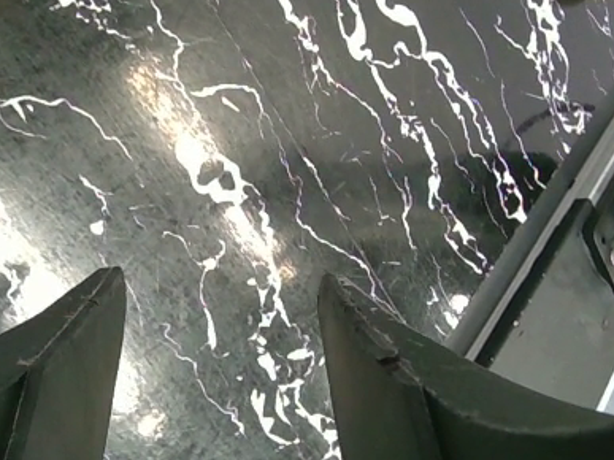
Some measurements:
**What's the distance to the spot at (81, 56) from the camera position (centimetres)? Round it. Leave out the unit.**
25

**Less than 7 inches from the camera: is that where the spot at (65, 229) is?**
no

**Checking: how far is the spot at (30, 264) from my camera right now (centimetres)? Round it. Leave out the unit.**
23

